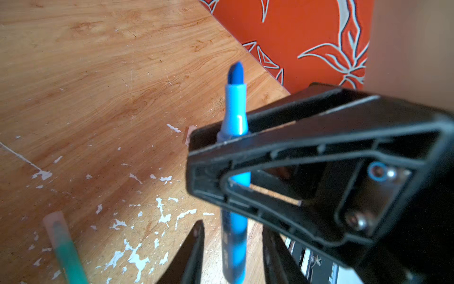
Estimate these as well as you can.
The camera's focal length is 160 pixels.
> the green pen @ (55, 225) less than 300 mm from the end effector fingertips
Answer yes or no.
Yes.
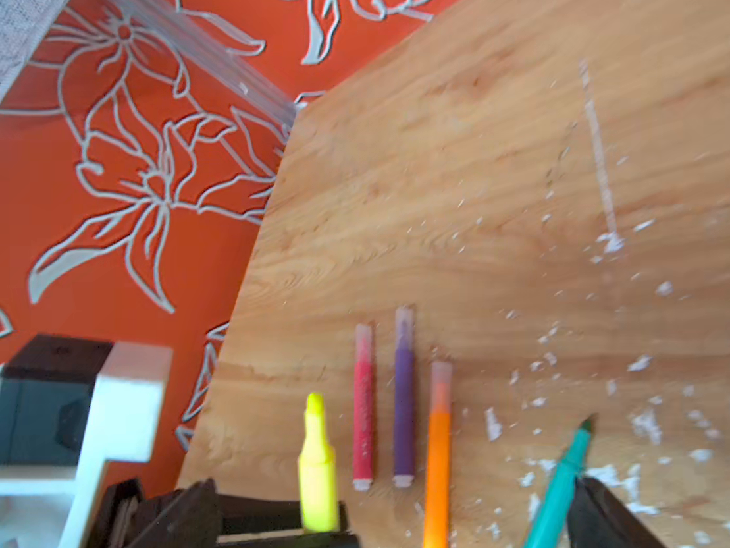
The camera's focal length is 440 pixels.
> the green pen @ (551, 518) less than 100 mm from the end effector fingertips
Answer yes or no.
No.
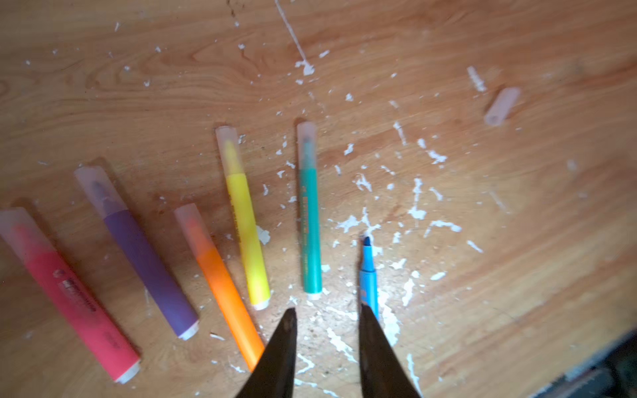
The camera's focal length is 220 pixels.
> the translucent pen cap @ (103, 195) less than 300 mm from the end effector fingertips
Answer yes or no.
Yes.
